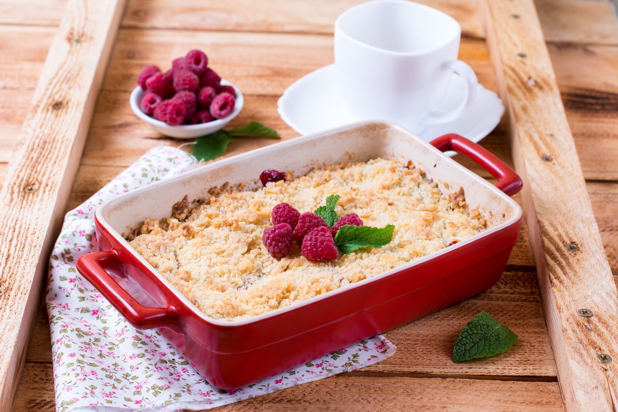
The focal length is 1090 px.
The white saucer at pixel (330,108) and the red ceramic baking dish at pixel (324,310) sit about 9.5 inches from each other.
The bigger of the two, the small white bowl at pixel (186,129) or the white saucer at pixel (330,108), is the white saucer.
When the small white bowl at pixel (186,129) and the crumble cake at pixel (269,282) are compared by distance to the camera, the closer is the crumble cake.
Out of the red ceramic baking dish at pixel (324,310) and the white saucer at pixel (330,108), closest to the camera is the red ceramic baking dish.
